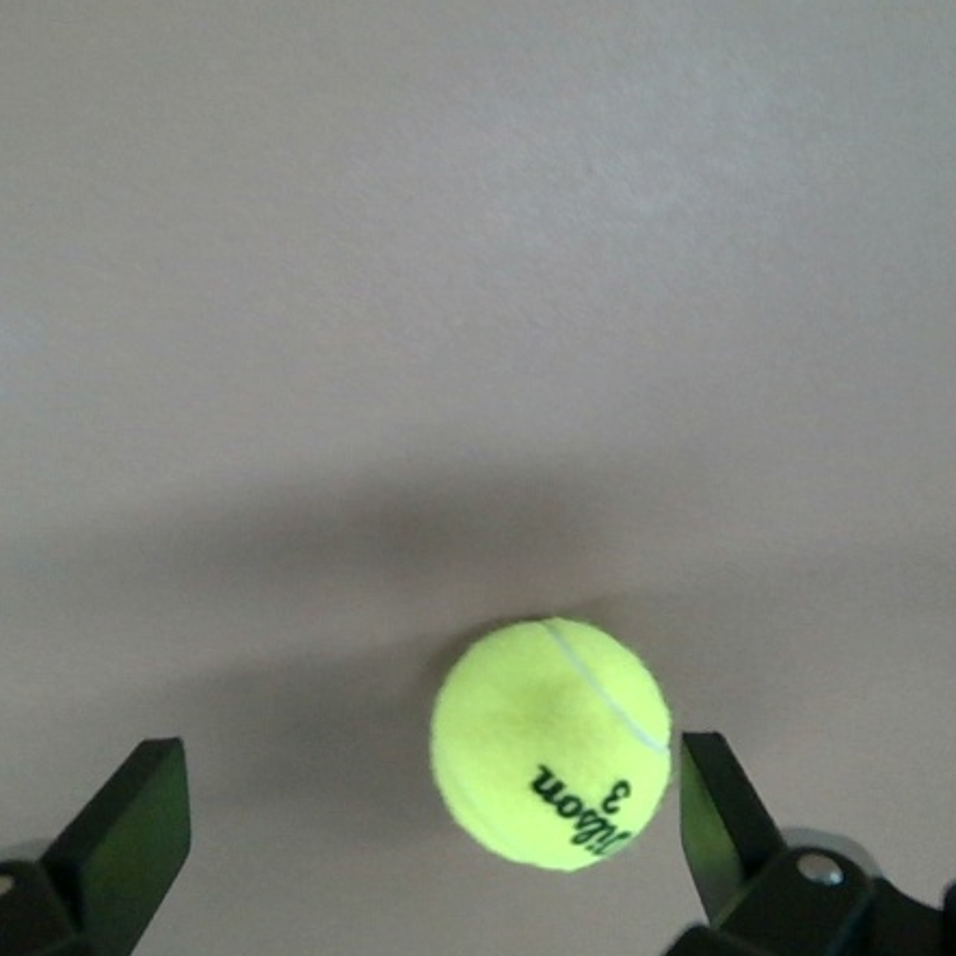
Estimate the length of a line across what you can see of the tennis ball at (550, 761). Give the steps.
True size ≈ 6.6 cm
Edges: (550, 619), (550, 868)
Apparent size = 868 - 619 = 249 px
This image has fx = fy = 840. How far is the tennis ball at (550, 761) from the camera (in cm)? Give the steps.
Depth = focal length × true size / apparent size = 840 × 6.6 / 249 = 22.3 cm
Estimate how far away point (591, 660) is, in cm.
23.2
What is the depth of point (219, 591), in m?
0.269
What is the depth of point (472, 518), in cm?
26.5
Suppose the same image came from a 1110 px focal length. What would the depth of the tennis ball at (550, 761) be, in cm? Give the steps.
Depth = focal length × true size / apparent size = 1110 × 6.6 / 249 = 29.4 cm
